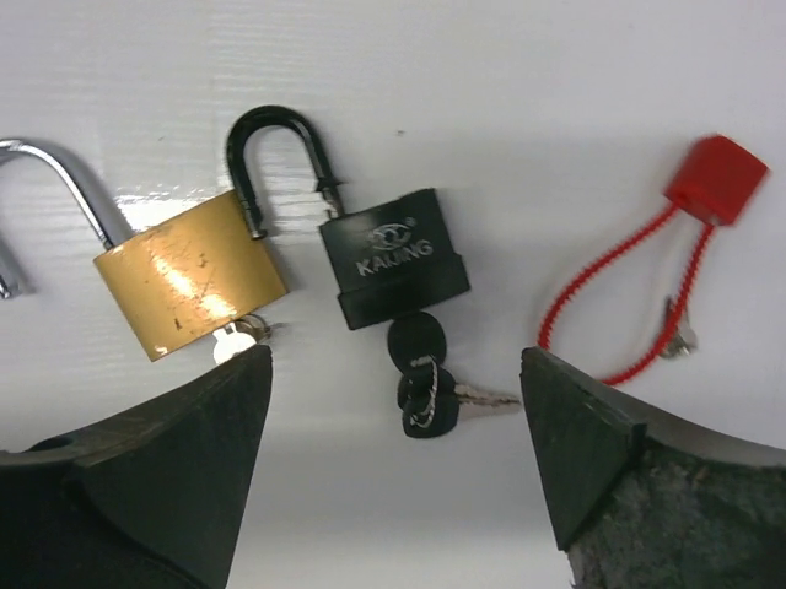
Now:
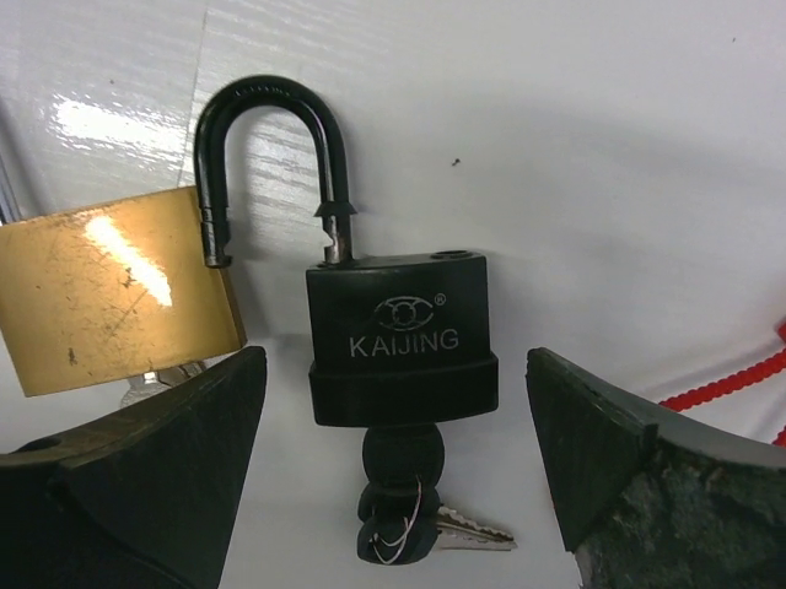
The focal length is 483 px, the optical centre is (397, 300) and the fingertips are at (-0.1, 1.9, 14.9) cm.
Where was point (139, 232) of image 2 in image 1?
[203, 228]
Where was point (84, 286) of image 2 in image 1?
[176, 273]
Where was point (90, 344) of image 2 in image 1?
[187, 312]
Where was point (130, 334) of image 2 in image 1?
[212, 298]
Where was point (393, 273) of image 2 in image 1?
[376, 212]
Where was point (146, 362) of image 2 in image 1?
[227, 316]
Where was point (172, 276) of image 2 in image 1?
[230, 252]
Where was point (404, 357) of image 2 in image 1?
[398, 267]
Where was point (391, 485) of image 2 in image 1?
[413, 367]
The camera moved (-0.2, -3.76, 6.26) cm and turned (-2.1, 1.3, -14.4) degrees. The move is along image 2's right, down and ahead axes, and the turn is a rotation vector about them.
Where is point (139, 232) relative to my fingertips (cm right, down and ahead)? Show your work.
Match in image 1: (203, 228)
Lens distortion: small
With the camera's turn undone = (203, 228) rotated by (2.1, -1.3, 14.4) degrees = (215, 161)
Disparity in x = 215 - 139 = 76 px
Pixels from centre = 215 - 397 = -182 px
Depth = (focal length * move right - pixels from centre * move ahead) / disparity = (483 * (-0.2) - (-182) * 6.26) / 76 = (-96.6 - (-1139.32)) / 76 = 1042.72 / 76 = 13.7 cm
Right of the camera = (x - centre x) * depth / focal length = (139 - 397) * 13.7 / 483 = -7.3 cm
Down from the camera = (y - centre y) * depth / focal length = (232 - 300) * 13.7 / 483 = -1.9 cm
Offset = (right, down, depth) - fingertips = (-7.3, -1.9, 13.7) - (-0.1, 1.9, 14.9) = (-7.2, -3.8, -1.2) cm
Would closing now pinch that exact spot? no
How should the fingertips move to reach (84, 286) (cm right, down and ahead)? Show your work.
Match in image 1: (176, 273)
Lens distortion: small
With the camera's turn undone = (176, 273) rotated by (2.1, -1.3, 14.4) degrees = (178, 199)
Disparity in x = 178 - 84 = 94 px
Pixels from centre = 178 - 397 = -219 px
Depth = (focal length * move right - pixels from centre * move ahead) / disparity = (483 * (-0.2) - (-219) * 6.26) / 94 = (-96.6 - (-1370.94)) / 94 = 1274.34 / 94 = 13.6 cm
Right of the camera ≈ -9.0 cm
Down from the camera ≈ -0.4 cm
Offset = (right, down, depth) - fingertips = (-9.0, -0.4, 13.6) - (-0.1, 1.9, 14.9) = (-8.9, -2.3, -1.3) cm
Would closing now pinch that exact spot? no
